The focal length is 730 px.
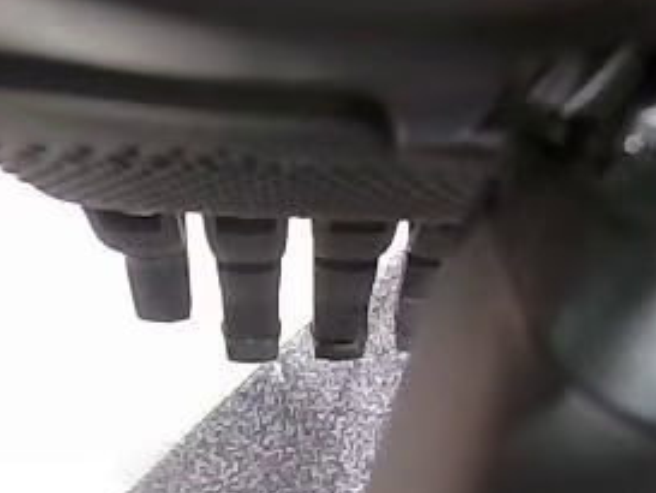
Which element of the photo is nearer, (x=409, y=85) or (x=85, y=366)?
(x=409, y=85)

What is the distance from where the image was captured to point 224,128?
67mm

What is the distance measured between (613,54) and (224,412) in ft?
1.556

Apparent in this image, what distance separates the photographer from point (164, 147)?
7.2 centimetres

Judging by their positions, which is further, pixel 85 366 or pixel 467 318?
pixel 85 366

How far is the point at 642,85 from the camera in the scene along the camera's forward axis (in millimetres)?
66

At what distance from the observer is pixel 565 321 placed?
60mm

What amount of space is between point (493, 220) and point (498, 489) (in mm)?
25

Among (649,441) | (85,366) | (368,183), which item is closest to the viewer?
(649,441)

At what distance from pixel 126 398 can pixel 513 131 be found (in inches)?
19.01

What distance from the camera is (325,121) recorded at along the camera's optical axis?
0.066 meters

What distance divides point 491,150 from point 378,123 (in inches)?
0.43

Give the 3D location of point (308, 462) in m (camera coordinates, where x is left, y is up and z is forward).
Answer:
(0.013, -0.153, 0.499)

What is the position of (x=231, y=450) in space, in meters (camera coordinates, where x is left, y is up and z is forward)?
(0.068, -0.144, 0.498)

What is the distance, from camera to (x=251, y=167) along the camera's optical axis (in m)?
0.075

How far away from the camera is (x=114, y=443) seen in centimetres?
49.5

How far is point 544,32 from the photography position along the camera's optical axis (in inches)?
2.47

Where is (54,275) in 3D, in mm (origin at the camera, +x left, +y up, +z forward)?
(201, -21, 533)

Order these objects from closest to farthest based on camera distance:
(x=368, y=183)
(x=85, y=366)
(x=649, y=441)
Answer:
(x=649, y=441) → (x=368, y=183) → (x=85, y=366)

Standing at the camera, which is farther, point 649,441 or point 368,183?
point 368,183

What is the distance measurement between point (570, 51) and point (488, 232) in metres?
0.016

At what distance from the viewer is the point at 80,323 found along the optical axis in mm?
523

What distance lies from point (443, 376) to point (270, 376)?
46.1cm
